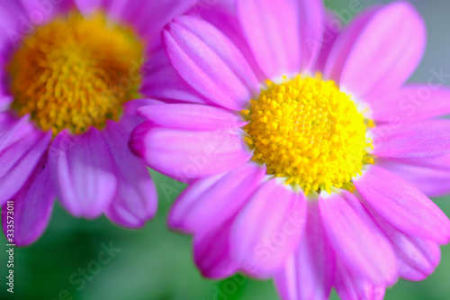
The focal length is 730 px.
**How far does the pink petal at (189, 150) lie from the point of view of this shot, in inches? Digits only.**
2.9

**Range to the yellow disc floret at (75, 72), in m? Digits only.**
0.088

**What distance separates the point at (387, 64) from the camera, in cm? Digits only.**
9.2

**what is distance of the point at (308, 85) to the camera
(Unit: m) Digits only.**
0.090

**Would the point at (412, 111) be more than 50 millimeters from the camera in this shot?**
yes

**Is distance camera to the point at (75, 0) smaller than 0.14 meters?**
yes

